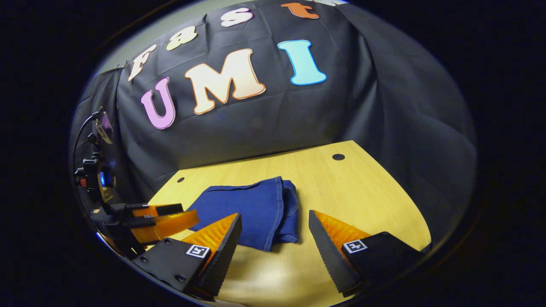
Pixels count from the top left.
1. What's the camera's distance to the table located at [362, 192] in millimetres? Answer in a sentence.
Measured from the camera, the table located at [362, 192] is 338mm away.
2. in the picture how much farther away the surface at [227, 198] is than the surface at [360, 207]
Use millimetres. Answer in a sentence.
The surface at [227, 198] is more remote from the camera than the surface at [360, 207] by 118mm.
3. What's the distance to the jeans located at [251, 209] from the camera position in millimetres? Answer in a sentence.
In this image, the depth of the jeans located at [251, 209] is roughly 342mm.
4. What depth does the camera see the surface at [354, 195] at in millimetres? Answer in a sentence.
Seen from the camera, the surface at [354, 195] lies at a depth of 339mm.
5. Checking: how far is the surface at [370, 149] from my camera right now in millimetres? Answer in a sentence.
The distance between the camera and the surface at [370, 149] comes out to 679mm.
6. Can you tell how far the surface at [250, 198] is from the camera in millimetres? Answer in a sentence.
The camera is separated from the surface at [250, 198] by 382mm.
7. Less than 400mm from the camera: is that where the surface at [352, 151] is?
nope
